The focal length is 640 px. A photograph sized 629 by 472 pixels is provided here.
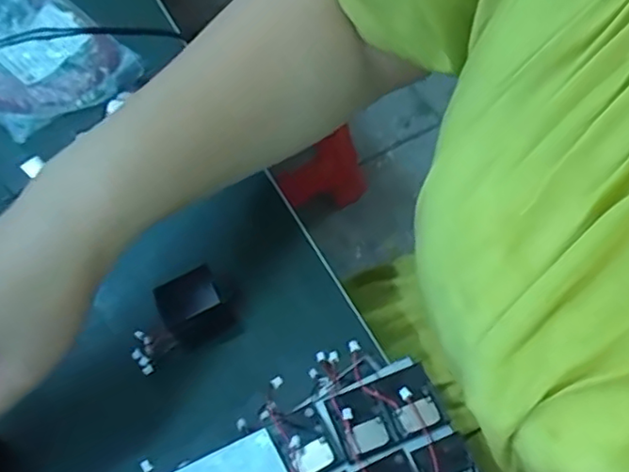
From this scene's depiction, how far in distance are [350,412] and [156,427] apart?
0.112m

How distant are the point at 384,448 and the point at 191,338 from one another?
0.417ft

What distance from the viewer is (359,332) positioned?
332mm

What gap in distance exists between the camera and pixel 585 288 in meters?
0.186

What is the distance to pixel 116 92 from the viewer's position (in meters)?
0.456

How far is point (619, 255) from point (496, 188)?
0.154 ft

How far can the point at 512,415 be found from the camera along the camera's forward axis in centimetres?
20.5

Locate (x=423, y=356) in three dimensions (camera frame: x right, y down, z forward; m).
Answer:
(0.070, 0.078, 0.406)

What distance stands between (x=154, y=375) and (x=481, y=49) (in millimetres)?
229

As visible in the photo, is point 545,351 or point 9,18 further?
point 9,18

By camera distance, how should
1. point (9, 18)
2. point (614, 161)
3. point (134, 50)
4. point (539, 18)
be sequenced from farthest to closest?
point (9, 18)
point (134, 50)
point (539, 18)
point (614, 161)

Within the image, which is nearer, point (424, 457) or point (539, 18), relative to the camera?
point (539, 18)

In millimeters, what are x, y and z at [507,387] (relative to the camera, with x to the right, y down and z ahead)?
(63, 50, 205)

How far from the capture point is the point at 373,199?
1.249m

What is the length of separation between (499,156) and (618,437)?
0.095 m

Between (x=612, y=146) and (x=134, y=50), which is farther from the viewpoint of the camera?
(x=134, y=50)

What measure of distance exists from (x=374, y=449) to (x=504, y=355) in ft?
0.305

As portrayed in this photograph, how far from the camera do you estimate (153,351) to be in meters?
0.340

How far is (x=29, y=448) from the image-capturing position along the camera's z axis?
0.328 m

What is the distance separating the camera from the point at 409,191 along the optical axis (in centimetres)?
125.0

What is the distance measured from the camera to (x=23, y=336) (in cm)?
26.0

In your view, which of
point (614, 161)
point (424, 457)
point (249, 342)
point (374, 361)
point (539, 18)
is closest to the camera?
point (614, 161)

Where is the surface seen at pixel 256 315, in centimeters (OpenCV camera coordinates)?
(-3.2, 4.4, 35.0)
